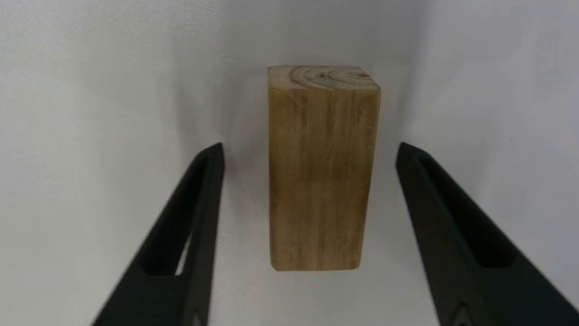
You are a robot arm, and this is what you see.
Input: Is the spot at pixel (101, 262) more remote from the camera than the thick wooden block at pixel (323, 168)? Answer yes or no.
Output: Yes
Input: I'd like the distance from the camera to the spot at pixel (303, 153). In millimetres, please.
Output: ~107 mm
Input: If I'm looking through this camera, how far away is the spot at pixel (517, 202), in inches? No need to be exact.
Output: ~6 in
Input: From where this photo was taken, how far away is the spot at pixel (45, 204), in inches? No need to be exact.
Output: ~5 in
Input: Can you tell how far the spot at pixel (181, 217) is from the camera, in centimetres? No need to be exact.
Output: ~10 cm
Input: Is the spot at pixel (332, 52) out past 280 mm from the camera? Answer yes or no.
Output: No
